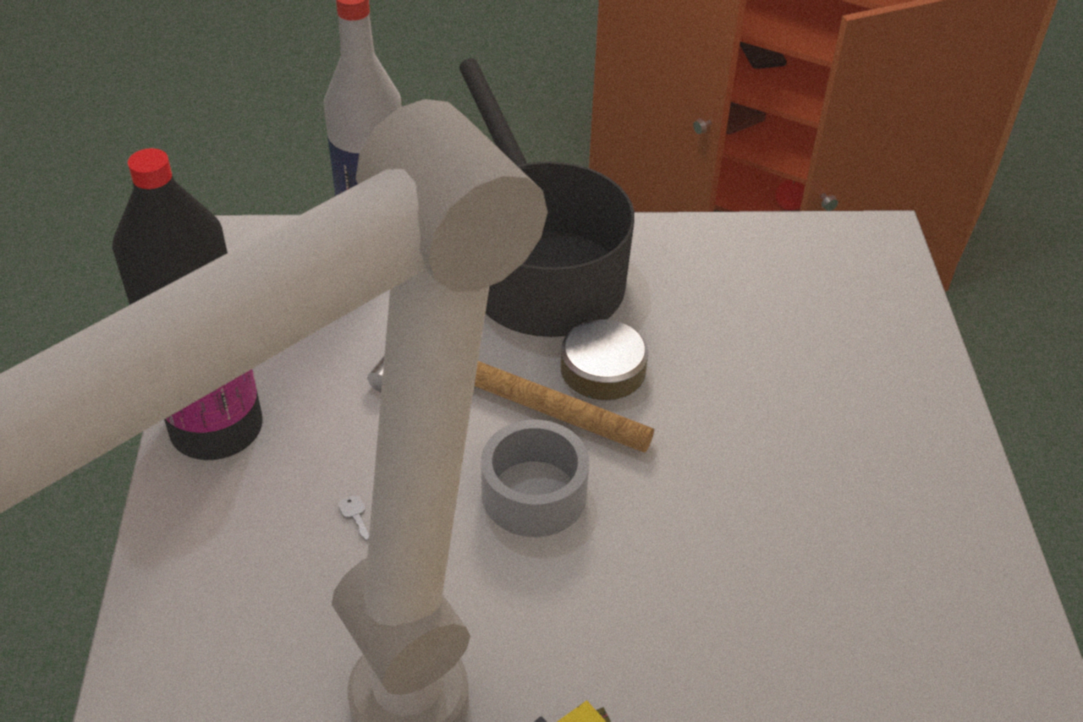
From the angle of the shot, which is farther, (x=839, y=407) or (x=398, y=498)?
(x=839, y=407)

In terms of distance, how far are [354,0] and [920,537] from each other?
70.5 centimetres

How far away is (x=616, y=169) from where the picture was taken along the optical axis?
2.55 metres

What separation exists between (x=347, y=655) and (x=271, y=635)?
0.220 ft

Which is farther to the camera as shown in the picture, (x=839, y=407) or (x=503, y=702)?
(x=839, y=407)

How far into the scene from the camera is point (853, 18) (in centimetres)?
183.2

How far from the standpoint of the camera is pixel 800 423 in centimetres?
120.2

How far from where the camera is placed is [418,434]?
0.74 m

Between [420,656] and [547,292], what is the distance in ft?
1.51

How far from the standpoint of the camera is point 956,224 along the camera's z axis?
89.50 inches

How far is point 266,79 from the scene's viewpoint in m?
2.86

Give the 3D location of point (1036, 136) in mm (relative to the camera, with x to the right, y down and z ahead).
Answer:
(1094, -497, 2769)

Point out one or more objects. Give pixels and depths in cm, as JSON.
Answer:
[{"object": "pot", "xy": [565, 240], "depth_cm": 137.4}, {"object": "can", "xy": [603, 360], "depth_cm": 120.6}]

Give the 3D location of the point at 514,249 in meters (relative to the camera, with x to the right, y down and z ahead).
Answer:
(-0.014, -0.058, 0.653)

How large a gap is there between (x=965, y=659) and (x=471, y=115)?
1.99m

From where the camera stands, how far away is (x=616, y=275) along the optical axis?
1.26m

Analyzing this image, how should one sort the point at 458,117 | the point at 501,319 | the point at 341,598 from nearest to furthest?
the point at 458,117 < the point at 341,598 < the point at 501,319

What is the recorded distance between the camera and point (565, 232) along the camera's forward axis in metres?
1.38
